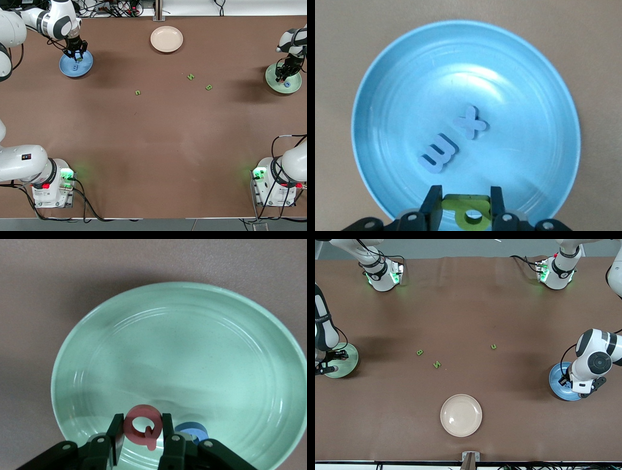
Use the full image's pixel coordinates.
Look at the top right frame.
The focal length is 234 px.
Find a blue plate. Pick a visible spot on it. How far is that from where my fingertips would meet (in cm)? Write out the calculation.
Where the fingertips would meet: at (465, 207), depth ≈ 16.4 cm
Blue plate: at (394, 75), depth ≈ 20.8 cm
Forward = object depth - fingertip depth = 20.8 - 16.4 = 4.4 cm
Right of the fingertips ≈ -6.6 cm
Down from the fingertips ≈ -10.1 cm
Distance = √(forward² + right² + down²) = √(4.4² + (-6.6)² + (-10.1)²) = 12.8 cm
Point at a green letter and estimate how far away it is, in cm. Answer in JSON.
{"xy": [467, 209], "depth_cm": 14.3}
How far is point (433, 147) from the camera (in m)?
0.221
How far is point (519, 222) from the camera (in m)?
0.116
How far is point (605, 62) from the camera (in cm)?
18.8
